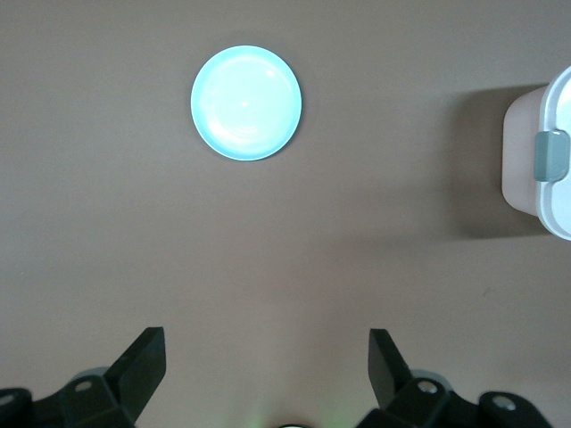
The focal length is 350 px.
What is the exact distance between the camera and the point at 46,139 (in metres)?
0.616

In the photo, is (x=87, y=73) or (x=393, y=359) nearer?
(x=393, y=359)

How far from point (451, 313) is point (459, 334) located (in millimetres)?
47

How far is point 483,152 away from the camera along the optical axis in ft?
1.952

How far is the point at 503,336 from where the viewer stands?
2.140 feet

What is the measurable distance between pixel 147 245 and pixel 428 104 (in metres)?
0.561

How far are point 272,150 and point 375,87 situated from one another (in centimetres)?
20.3

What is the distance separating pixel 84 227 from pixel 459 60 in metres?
0.727

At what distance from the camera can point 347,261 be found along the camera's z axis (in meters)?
0.637

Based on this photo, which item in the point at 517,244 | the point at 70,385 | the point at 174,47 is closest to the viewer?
the point at 70,385

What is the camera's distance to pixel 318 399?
2.258 feet

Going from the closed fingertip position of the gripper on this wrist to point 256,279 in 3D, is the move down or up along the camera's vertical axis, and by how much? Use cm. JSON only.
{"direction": "down", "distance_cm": 5.4}

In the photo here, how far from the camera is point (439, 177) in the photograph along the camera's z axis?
0.605 meters

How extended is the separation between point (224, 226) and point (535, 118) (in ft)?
1.671

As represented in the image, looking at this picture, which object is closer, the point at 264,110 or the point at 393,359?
the point at 393,359

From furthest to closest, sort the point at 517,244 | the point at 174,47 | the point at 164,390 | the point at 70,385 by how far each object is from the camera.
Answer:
the point at 164,390 > the point at 517,244 > the point at 174,47 > the point at 70,385

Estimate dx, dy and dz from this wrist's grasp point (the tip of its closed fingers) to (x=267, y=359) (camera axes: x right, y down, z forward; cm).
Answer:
(-3.1, 21.7, 51.3)

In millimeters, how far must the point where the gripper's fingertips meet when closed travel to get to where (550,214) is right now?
471

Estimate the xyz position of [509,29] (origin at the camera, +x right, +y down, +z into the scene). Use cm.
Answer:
(36.2, -30.7, 56.0)

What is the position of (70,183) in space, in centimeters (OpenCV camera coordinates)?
(-39.9, -6.3, 62.9)

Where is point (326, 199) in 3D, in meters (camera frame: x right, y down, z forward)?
(0.067, -0.033, 0.619)

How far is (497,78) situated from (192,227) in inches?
23.10

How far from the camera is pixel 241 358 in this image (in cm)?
67.8

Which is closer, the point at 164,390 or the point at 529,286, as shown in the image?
the point at 529,286

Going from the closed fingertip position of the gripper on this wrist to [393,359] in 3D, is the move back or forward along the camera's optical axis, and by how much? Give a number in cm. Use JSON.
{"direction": "back", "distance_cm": 4.2}

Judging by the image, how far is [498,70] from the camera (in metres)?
0.571

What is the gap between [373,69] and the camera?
1.896ft
